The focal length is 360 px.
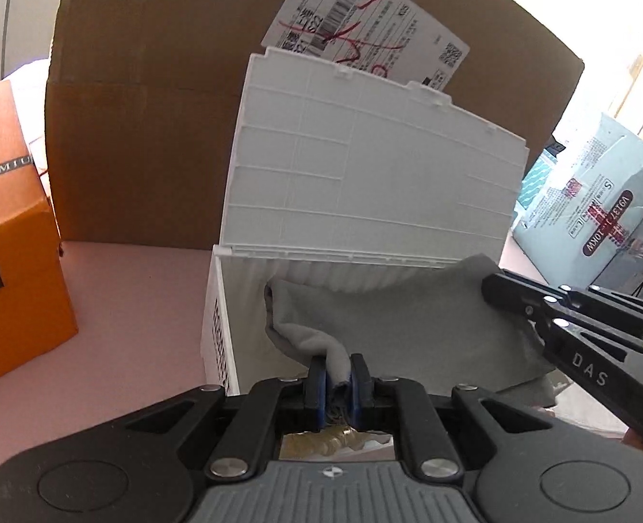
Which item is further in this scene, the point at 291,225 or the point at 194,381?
the point at 194,381

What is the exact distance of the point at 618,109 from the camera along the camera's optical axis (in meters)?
1.983

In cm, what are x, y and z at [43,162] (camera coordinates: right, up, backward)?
(-31.8, 11.6, -30.8)

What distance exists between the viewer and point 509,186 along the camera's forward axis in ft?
0.759

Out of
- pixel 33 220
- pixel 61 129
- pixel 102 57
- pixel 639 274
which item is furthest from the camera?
pixel 639 274

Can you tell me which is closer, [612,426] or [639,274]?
[612,426]

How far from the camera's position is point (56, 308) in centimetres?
17.4

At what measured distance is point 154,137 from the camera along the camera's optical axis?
0.709ft

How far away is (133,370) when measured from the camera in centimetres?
20.4

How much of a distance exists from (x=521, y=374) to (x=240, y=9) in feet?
0.881

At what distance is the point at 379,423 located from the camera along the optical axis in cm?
9.2

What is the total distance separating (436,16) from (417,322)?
0.204 metres

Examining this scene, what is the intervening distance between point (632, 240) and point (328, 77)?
0.484 meters

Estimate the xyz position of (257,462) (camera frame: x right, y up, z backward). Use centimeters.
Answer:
(-1.3, -3.8, -6.1)

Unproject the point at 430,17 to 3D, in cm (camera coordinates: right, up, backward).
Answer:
(7.2, 16.8, -19.6)

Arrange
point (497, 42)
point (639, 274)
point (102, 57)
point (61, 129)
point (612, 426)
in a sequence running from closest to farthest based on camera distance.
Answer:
point (102, 57) → point (61, 129) → point (497, 42) → point (612, 426) → point (639, 274)

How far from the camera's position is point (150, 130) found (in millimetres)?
211

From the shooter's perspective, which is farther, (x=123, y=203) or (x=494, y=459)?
(x=123, y=203)

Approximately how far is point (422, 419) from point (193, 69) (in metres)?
0.220

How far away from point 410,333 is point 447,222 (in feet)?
0.266

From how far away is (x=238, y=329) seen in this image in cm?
21.1

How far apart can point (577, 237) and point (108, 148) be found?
580mm

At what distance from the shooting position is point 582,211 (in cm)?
42.9
